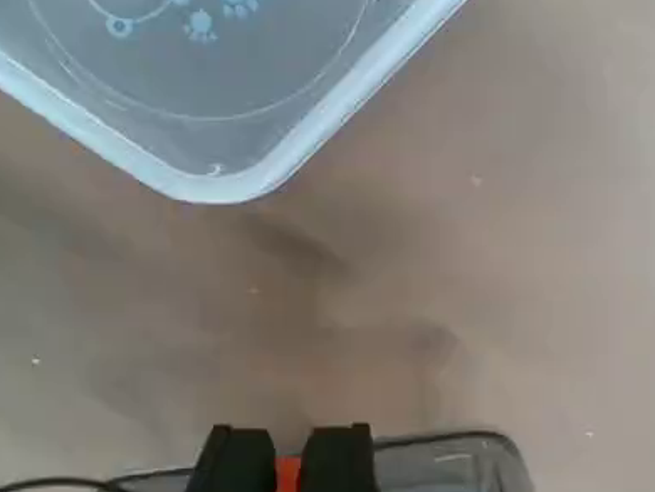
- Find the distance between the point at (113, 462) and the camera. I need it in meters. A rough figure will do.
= 0.28
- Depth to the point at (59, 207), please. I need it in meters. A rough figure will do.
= 0.20
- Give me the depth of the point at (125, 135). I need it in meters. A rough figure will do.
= 0.19
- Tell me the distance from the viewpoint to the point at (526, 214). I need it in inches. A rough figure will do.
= 8
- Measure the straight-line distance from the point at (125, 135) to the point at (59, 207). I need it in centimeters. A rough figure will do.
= 4
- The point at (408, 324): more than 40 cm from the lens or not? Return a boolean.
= False
